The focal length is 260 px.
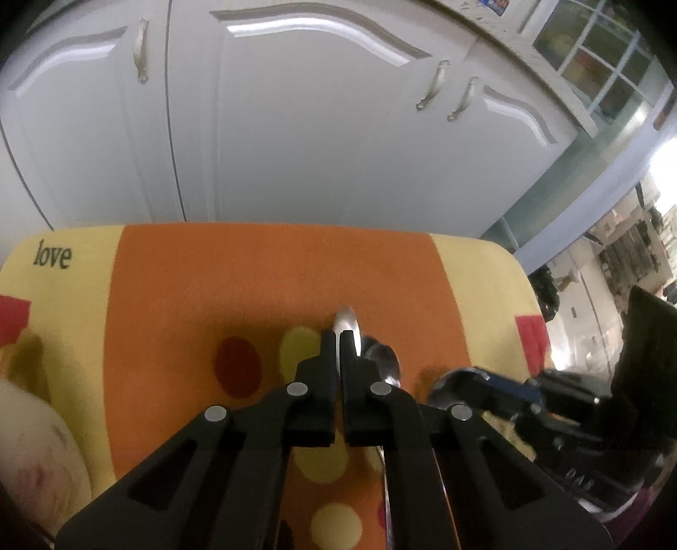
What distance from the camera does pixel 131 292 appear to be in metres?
0.132

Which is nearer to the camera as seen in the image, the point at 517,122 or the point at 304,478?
the point at 304,478

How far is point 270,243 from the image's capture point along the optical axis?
179 mm

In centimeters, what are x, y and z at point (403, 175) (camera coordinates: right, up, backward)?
(14.9, 21.8, -51.7)

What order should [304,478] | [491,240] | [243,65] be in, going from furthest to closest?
[491,240], [243,65], [304,478]

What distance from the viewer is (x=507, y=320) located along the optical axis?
217mm

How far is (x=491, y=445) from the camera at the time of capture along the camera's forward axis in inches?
2.07

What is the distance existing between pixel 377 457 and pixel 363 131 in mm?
461

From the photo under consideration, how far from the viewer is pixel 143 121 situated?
285 mm

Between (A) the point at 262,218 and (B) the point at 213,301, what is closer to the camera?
(B) the point at 213,301

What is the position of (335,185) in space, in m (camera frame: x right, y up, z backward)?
(0.002, 0.191, -0.522)

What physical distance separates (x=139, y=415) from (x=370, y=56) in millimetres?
467

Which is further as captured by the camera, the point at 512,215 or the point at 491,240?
the point at 491,240

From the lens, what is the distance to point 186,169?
40.7 cm

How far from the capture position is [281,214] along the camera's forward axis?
0.576 meters

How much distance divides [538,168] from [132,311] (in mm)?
854

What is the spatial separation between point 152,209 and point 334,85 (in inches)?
18.08

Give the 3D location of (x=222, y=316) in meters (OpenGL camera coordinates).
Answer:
(-0.068, -0.024, -0.146)

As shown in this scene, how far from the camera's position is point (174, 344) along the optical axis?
0.129 m

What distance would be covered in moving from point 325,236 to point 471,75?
0.407 m

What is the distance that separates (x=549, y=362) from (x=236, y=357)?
31.5cm

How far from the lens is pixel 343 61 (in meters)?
0.281

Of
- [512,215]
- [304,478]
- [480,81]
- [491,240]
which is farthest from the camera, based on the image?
[491,240]
